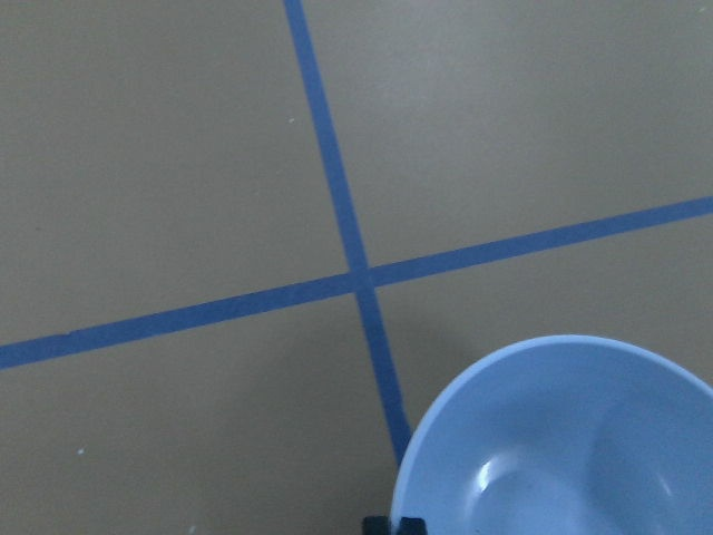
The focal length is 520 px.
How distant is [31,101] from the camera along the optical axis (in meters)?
0.25

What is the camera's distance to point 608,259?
0.28 meters

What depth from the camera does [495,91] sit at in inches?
11.70

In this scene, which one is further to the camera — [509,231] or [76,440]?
[509,231]

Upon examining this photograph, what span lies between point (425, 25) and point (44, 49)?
0.676ft

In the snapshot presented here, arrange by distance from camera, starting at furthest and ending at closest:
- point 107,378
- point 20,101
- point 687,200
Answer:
point 687,200 > point 20,101 > point 107,378

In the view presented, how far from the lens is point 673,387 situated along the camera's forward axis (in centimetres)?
18.8

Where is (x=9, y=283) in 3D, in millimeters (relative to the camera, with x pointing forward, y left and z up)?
(228, 153, -6)

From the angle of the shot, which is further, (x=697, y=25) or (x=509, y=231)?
(x=697, y=25)

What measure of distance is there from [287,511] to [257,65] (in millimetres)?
222

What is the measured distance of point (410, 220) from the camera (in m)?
0.27

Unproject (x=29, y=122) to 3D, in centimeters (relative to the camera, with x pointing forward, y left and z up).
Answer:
(25.0, 15.9, 7.2)

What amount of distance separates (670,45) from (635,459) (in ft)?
0.88

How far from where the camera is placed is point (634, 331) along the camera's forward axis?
26.7 cm

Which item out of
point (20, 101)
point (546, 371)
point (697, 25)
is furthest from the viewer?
point (697, 25)

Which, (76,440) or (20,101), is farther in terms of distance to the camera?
(20,101)

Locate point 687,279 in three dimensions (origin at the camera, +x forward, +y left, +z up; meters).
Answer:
(0.282, -0.181, -0.005)

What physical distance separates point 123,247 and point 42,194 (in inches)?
1.80

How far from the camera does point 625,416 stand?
0.20 m

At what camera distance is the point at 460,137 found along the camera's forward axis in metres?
0.28

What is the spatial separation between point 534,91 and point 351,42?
0.360ft

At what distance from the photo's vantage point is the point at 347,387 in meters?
0.24

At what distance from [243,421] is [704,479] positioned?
18.2cm
